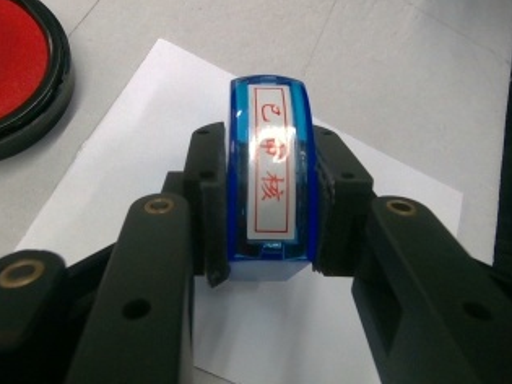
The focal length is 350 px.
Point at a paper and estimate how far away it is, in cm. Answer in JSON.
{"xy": [278, 332], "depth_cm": 12.0}
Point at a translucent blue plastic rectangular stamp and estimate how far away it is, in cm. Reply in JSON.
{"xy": [272, 163], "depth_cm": 9.1}
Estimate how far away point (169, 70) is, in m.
0.143
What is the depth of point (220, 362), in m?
0.113
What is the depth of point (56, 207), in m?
0.116
